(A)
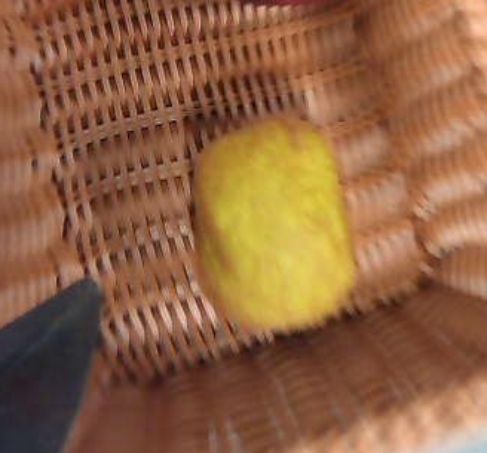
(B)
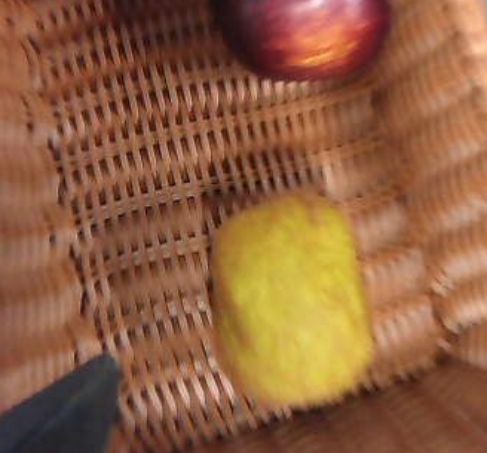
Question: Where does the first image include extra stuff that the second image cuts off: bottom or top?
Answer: bottom

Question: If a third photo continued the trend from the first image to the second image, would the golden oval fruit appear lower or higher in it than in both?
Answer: lower

